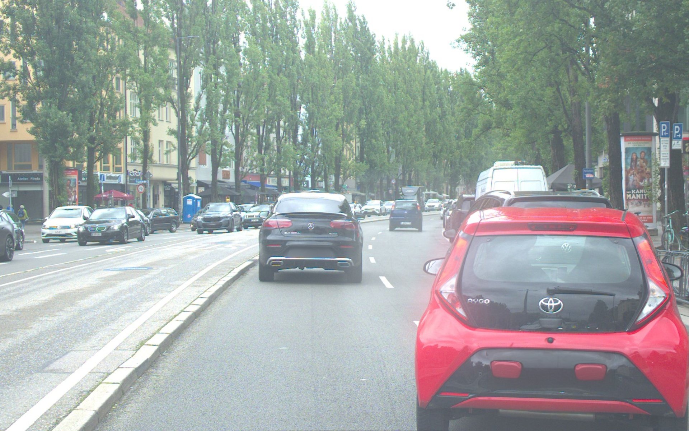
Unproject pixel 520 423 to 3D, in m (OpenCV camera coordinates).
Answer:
(1.06, 1.25, 7.27)

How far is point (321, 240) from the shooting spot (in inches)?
826

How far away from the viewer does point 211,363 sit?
443 inches

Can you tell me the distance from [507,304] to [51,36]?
68908 mm

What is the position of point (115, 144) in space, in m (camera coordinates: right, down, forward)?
(-14.68, -4.29, 79.39)

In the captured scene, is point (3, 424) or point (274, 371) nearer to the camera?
point (3, 424)

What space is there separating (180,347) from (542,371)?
5.94 m

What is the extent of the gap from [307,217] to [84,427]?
1349 centimetres

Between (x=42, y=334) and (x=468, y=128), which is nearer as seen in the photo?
(x=42, y=334)

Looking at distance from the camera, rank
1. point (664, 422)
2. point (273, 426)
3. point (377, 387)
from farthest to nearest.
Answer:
point (377, 387)
point (273, 426)
point (664, 422)

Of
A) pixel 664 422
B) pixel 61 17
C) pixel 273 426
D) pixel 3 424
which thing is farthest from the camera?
pixel 61 17

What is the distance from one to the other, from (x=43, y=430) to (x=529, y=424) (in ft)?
9.69

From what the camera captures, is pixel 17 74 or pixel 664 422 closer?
pixel 664 422

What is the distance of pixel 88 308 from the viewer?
15.5 metres

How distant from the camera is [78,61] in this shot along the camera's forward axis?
241 feet

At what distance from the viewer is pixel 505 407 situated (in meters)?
6.86

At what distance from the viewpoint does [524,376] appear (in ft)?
22.9

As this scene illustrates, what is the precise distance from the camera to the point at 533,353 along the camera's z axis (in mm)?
6950

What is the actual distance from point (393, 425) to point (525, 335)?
1.59 m

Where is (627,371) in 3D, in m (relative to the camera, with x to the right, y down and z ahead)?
(1.59, 0.89, 6.86)

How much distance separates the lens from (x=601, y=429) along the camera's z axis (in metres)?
7.18

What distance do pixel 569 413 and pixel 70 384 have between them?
414cm

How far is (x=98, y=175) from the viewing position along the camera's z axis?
259 ft
